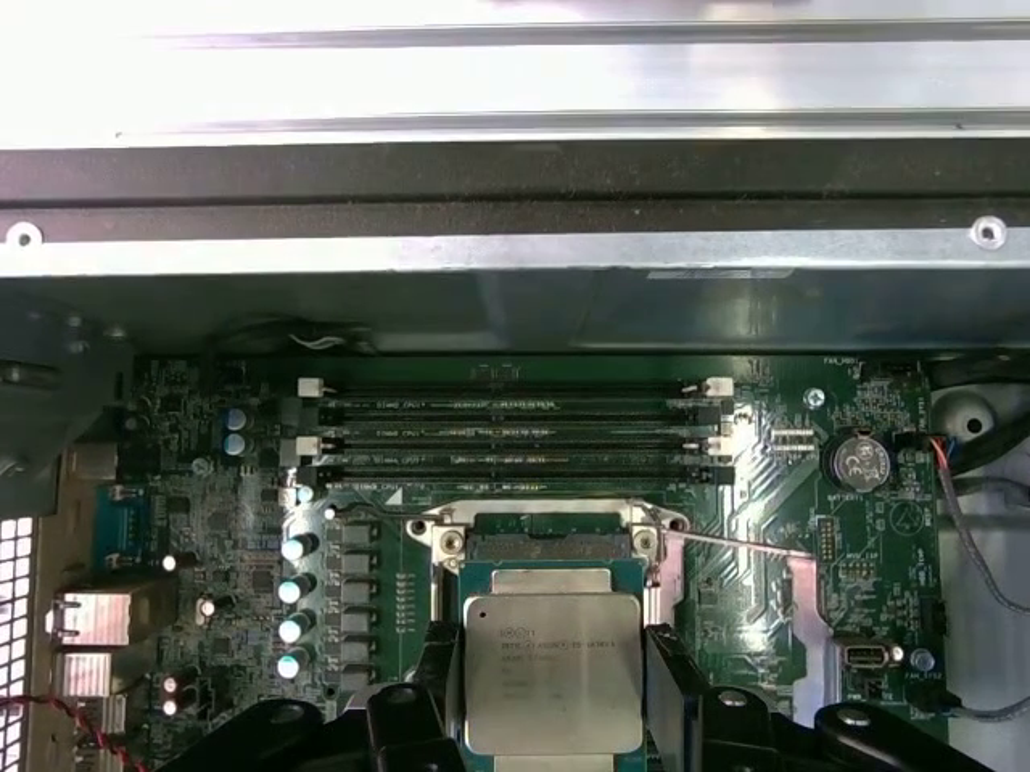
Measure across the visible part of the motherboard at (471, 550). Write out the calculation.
Real span ≈ 30.4 cm
Opposite edges: (99, 564), (935, 533)
Apparent span = √((935 − 99)² + (564 − 533)²) = 837 px
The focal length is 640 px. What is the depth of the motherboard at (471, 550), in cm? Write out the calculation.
Distance = focal length × real span / apparent span = 640 × 30.4 / 837 = 23.2 cm
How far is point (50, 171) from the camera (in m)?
0.091
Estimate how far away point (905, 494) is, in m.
0.232
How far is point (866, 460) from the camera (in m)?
0.227
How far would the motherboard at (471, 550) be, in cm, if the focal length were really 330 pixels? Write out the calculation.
Distance = focal length × real span / apparent span = 330 × 30.4 / 837 = 12.0 cm
